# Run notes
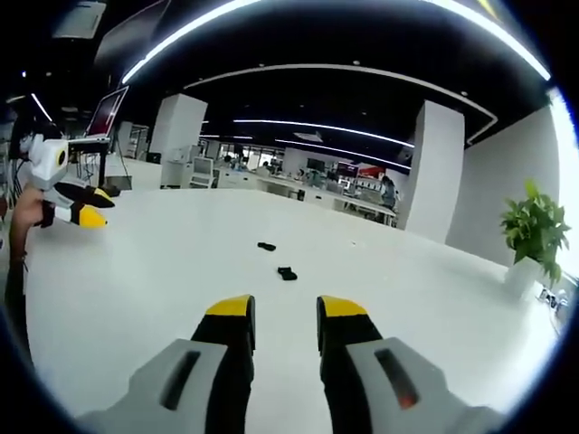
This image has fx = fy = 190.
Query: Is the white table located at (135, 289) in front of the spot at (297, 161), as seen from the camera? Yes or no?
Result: yes
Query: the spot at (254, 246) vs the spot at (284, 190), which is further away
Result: That would be the spot at (284, 190).
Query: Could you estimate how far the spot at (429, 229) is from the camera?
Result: The camera is 2821 mm from the spot at (429, 229).
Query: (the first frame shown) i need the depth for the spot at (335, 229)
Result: The spot at (335, 229) sits about 620 mm away.
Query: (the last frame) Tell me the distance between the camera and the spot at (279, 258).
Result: Close to 313 mm.
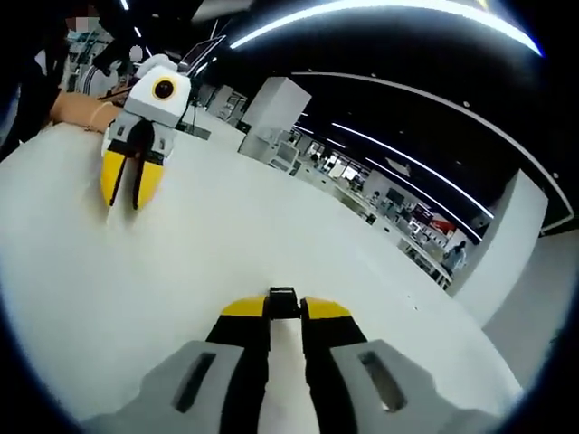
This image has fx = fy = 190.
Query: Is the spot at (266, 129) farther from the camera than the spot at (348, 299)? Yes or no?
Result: yes
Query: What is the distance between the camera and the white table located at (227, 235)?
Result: Somewhere near 180 mm.
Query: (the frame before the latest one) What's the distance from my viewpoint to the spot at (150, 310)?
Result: 126 mm.
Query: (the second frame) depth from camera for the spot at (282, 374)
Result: Its depth is about 81 mm.
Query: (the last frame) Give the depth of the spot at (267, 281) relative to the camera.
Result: 153 mm.
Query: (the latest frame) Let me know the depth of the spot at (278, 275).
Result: It's about 169 mm away.
